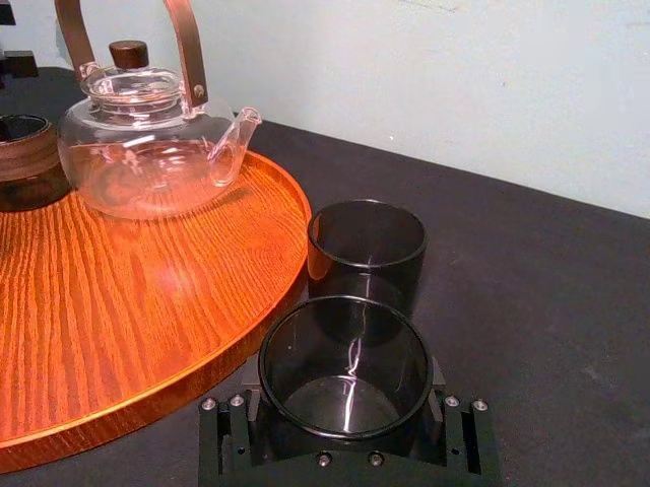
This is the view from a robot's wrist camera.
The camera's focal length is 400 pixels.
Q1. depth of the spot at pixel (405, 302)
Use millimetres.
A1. Approx. 234 millimetres

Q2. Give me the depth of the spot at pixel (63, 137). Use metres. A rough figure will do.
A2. Approx. 0.31 metres

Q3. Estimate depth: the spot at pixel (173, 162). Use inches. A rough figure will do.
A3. Approx. 12 inches

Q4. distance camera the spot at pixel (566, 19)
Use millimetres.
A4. Approx. 320 millimetres

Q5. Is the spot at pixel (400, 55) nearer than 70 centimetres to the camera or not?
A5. Yes

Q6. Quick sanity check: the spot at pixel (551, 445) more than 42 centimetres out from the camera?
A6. No

